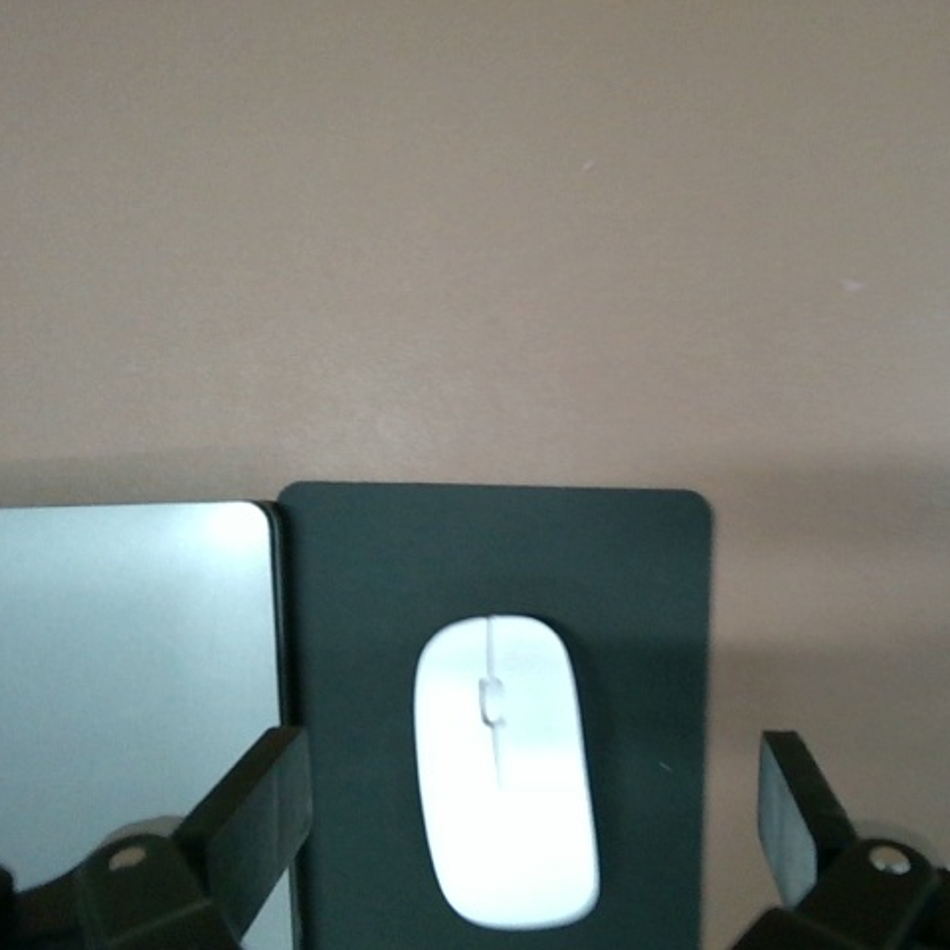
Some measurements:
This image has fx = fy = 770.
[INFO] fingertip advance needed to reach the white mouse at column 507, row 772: 4 in
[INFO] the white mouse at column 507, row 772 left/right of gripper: left
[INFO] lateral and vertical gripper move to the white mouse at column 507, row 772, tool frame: left 1 in; down 2 in
